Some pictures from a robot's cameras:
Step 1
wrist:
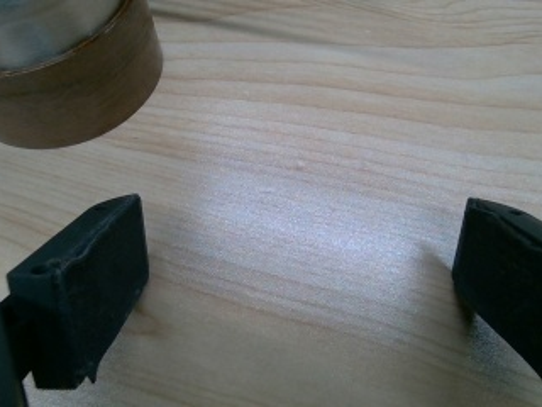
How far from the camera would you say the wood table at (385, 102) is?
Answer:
5 in.
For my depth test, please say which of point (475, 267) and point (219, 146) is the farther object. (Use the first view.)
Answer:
Point (219, 146).
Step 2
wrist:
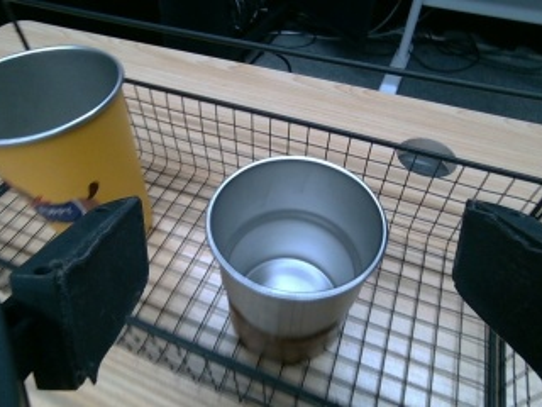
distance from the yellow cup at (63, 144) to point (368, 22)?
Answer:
60 in.
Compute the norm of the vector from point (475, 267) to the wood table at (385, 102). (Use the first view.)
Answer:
3 in.
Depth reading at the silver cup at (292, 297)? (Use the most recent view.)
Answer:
5 in.
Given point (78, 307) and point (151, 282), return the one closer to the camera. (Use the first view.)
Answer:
Point (78, 307).
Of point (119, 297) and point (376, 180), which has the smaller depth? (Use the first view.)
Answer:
Point (119, 297).
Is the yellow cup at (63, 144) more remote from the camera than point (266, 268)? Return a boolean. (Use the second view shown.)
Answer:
False
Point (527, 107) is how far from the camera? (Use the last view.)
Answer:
56 in.
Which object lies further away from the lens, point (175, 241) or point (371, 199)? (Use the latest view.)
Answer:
Point (175, 241).
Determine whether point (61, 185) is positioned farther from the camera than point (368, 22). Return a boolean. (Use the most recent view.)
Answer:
False
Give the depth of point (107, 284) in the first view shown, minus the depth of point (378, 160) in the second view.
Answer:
-10 in.
